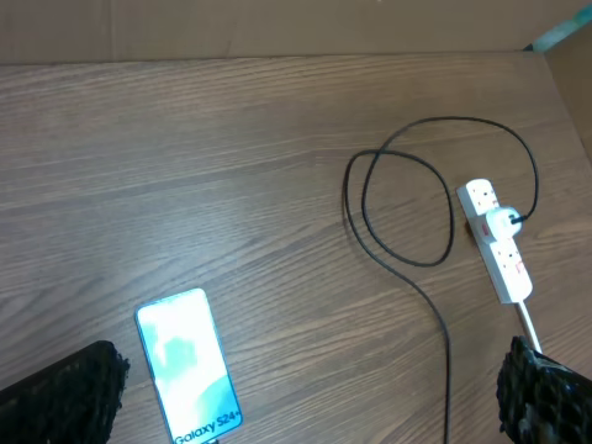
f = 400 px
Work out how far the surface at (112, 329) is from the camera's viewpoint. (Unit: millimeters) 433
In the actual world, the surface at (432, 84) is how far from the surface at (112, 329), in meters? 0.641
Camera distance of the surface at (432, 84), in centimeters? 71.7
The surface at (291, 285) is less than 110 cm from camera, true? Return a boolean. True
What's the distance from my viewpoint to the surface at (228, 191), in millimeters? 521
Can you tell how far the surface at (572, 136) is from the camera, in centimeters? 85.1
